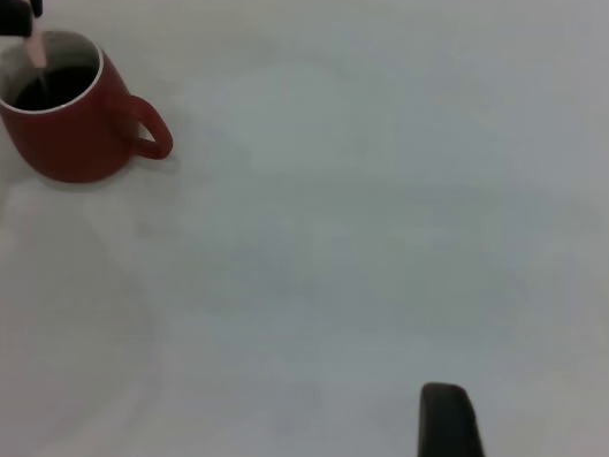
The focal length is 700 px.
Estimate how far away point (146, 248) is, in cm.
54.4
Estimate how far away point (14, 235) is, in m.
0.549
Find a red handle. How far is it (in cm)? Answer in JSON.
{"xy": [128, 104], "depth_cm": 51.5}
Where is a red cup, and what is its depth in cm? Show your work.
Location: (80, 141)
Opposite edges: (13, 140), (124, 84)
Span in pixels = sqrt((124 - 13)^2 + (140 - 84)^2) = 124 px
Physical span ≈ 9.4 cm
Distance from the camera = focal length * physical span / span in pixels = 700 * 9.4 / 124 = 53.1 cm
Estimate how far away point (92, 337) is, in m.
0.509
